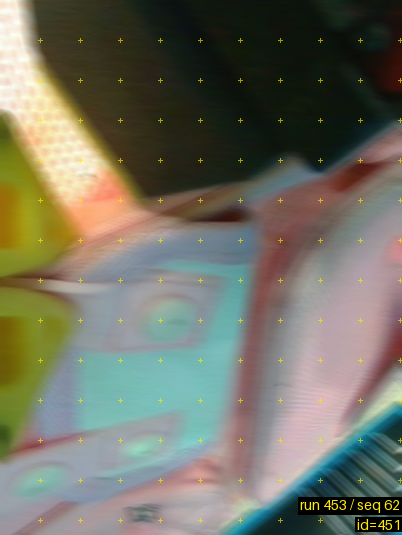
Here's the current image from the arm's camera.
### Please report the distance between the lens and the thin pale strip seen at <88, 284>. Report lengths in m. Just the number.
0.089

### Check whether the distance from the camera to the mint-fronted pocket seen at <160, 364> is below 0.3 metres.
yes

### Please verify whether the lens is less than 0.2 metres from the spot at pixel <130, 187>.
yes

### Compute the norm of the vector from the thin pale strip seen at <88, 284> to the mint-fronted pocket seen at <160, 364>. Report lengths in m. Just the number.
0.042

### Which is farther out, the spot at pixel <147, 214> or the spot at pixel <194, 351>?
spot at pixel <194, 351>

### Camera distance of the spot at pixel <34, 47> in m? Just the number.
0.083

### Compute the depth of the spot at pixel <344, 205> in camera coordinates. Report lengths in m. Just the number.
0.126

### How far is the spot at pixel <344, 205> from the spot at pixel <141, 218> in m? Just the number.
0.065

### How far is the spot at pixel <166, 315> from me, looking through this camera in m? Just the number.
0.109

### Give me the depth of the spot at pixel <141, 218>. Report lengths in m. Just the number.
0.092

